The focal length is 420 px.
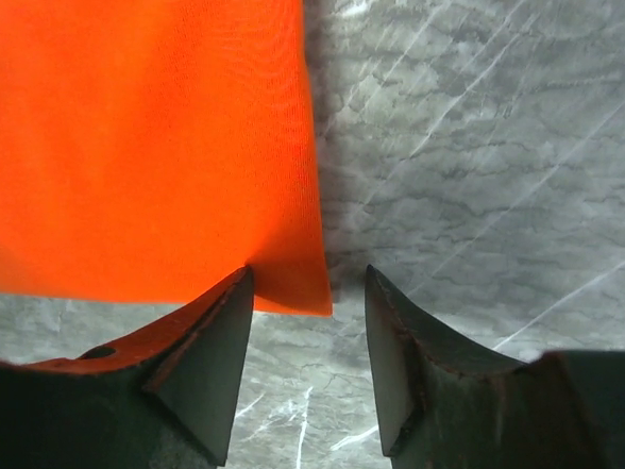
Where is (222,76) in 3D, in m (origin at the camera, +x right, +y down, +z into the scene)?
(-0.024, -0.043, 0.112)

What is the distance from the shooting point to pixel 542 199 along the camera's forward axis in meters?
0.120

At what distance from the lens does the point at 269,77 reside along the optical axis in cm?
11.1

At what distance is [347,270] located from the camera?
150 mm

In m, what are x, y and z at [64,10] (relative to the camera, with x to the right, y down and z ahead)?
(-0.067, -0.060, 0.111)

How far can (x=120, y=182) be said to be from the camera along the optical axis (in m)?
0.139

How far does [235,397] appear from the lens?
0.410ft

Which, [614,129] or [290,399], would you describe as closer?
[614,129]

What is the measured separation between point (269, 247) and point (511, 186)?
3.11 inches

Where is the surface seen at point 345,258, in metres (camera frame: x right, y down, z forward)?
(0.012, 0.009, 0.148)

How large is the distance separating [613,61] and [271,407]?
0.192 metres

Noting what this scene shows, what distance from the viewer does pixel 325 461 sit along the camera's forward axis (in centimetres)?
22.3

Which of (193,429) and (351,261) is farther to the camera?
(351,261)

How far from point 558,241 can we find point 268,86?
0.324 ft

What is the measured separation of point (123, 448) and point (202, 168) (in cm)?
8.7

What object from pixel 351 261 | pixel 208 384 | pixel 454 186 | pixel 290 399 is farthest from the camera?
pixel 290 399

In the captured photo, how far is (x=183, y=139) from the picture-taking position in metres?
0.126

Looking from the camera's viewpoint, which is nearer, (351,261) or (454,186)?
(454,186)

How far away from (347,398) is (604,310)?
11.0 cm

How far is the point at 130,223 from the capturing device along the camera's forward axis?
0.147m

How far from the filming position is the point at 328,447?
0.215 metres

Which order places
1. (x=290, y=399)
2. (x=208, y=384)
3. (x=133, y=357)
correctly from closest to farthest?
(x=133, y=357) < (x=208, y=384) < (x=290, y=399)

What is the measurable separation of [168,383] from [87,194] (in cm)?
9.7
